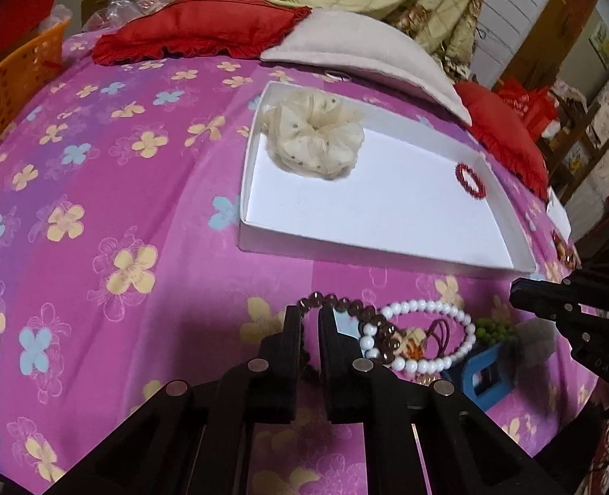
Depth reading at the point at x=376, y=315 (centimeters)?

about 17.1 cm

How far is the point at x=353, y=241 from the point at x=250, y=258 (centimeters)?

about 8.3 cm

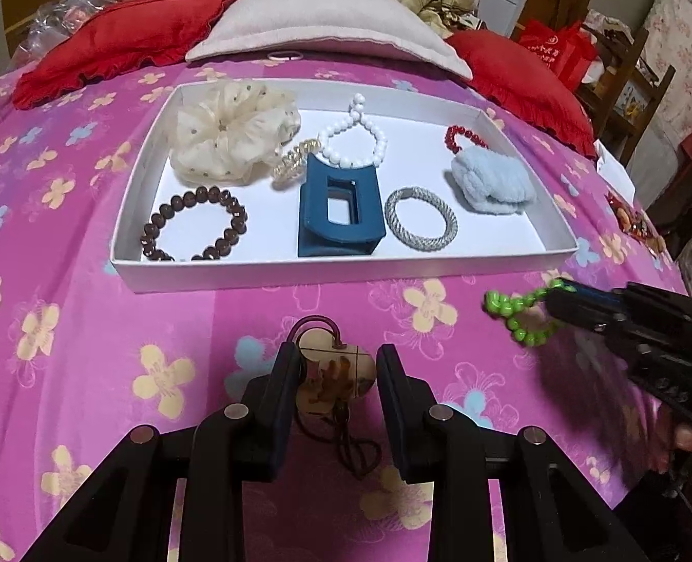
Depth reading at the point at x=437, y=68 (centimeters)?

about 43.3 cm

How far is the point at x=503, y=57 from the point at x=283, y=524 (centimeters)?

about 70.0 cm

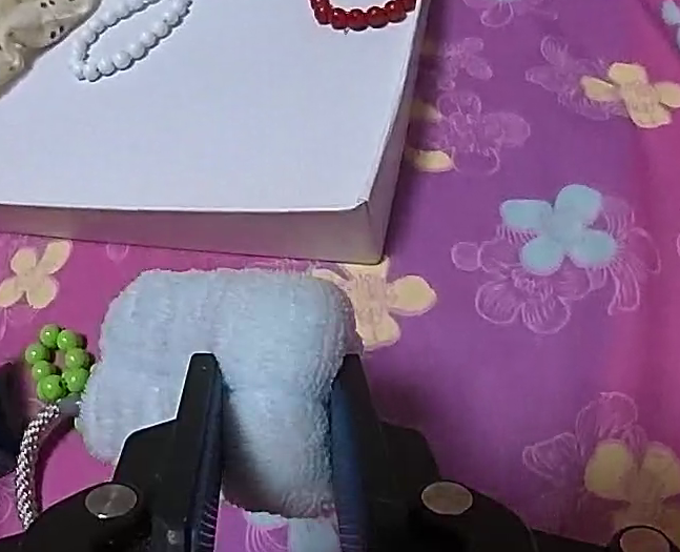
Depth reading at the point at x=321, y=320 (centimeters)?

about 11.6 cm

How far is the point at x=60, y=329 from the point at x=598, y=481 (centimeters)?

about 19.2 cm

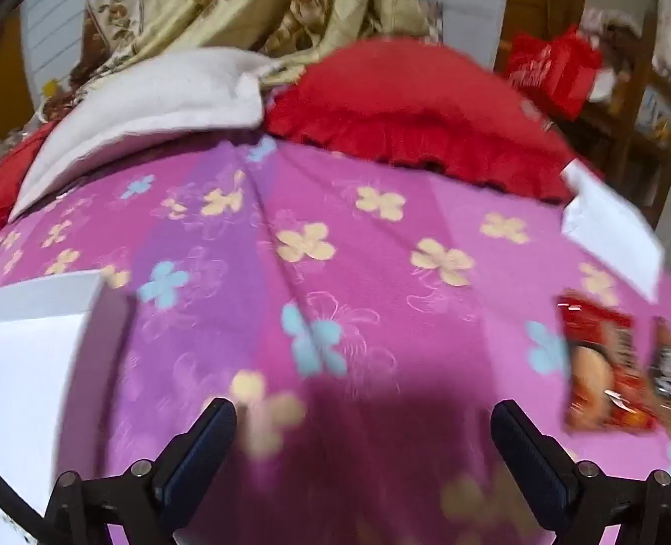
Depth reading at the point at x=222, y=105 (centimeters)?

about 25.1 cm

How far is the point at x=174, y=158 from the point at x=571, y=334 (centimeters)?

about 38.0 cm

